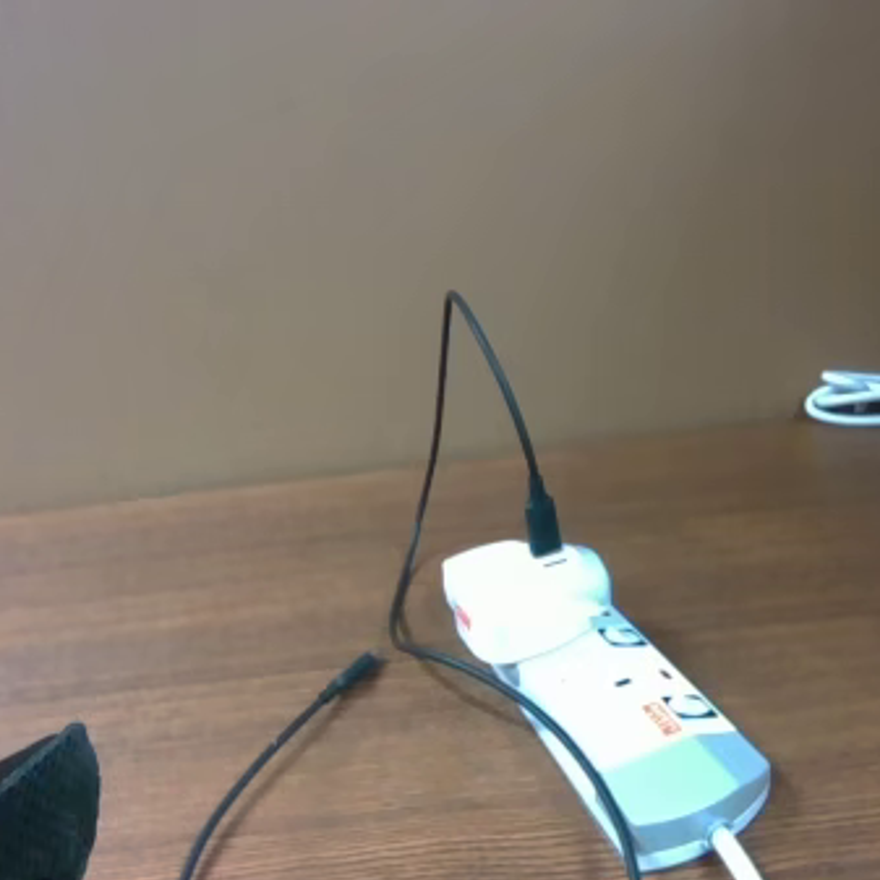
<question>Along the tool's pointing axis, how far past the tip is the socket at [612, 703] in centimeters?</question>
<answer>19.9 centimetres.</answer>
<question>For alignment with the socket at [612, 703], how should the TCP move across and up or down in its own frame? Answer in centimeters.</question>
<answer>4.1 centimetres right, then 15.6 centimetres down.</answer>
